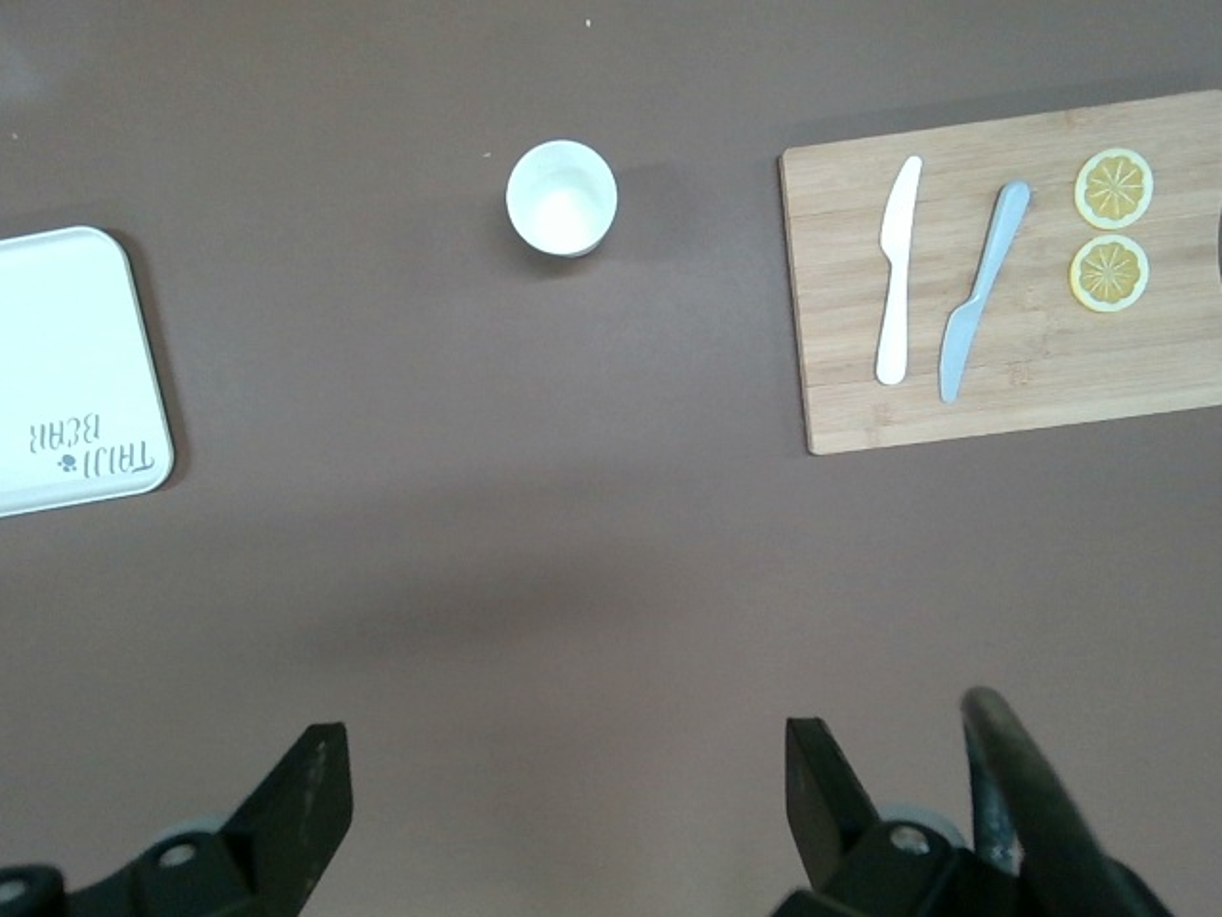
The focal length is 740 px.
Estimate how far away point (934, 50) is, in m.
0.566
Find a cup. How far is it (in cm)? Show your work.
Location: (562, 195)
Endpoints: (561, 140), (561, 255)
Apparent size = 255 − 140 = 115 px
Real size ≈ 8.0 cm
Distance from the camera = focal length × real size ÷ apparent size = 740 × 8.0 ÷ 115 = 51.5 cm
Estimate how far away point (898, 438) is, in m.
0.590
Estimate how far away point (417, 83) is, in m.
0.581
